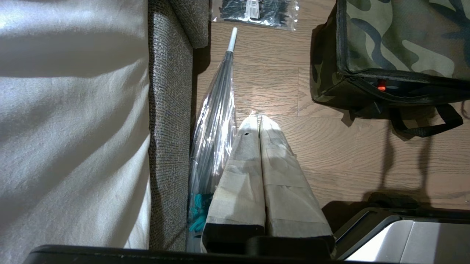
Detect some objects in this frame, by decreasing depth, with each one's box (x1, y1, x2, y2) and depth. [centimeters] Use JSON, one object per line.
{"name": "clear plastic umbrella", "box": [186, 27, 237, 252], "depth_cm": 58.8}
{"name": "camouflage bag", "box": [311, 0, 470, 137], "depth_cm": 44.5}
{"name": "gray fabric sofa", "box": [148, 0, 209, 251], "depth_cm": 36.8}
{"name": "white blanket", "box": [0, 0, 150, 264], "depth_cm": 15.9}

